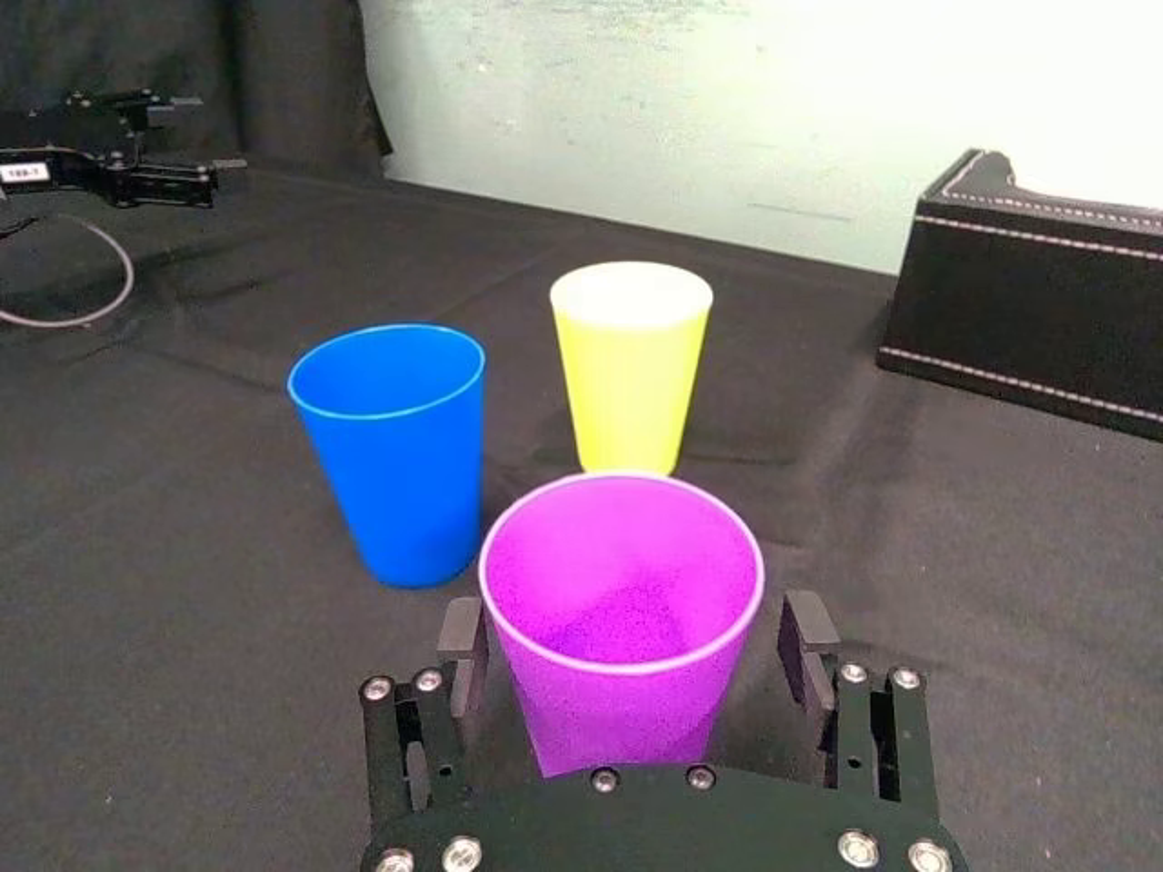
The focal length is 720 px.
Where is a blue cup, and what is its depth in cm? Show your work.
Position in the image: (389, 398)
Opposite edges: (386, 326), (386, 584)
Size in the image = 584 - 326 = 258 px
Actual size ≈ 9.4 cm
Distance from the camera = focal length · actual size / size in the image = 720 · 9.4 / 258 = 26.2 cm
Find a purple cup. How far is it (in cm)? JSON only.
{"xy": [624, 576], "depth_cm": 20.2}
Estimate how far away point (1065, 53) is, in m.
0.600
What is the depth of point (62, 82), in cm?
73.8
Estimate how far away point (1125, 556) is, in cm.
27.8
